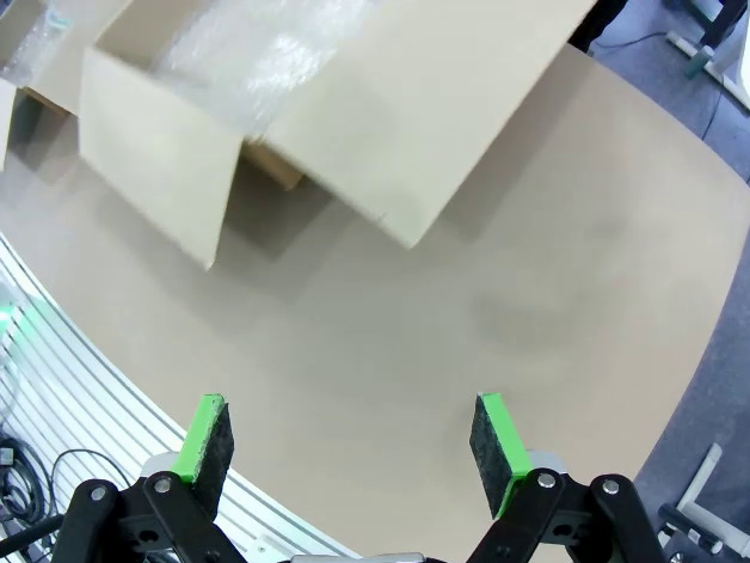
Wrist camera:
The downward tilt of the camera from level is 82 deg.
